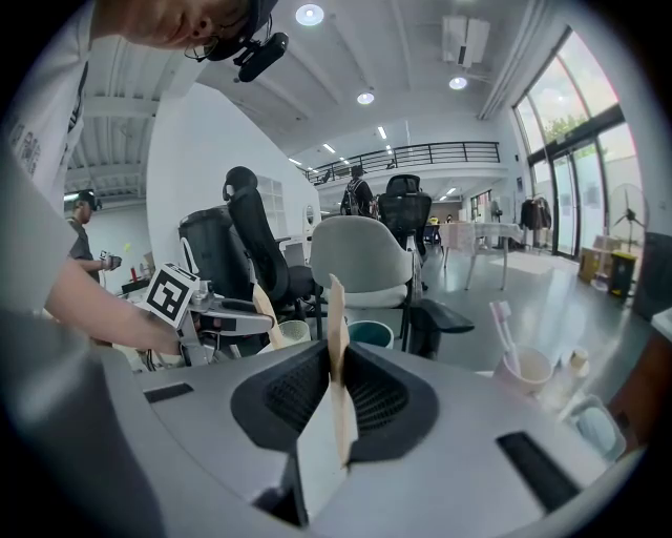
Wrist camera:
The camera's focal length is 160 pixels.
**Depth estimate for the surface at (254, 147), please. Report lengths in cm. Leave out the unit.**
240.1

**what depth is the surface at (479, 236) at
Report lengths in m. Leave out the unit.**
1.232

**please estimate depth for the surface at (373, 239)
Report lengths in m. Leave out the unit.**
0.471

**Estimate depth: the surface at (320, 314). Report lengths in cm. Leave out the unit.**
81.8

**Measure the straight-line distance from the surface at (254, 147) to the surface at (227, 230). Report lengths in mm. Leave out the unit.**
2566

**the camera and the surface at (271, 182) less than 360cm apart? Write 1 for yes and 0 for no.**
1

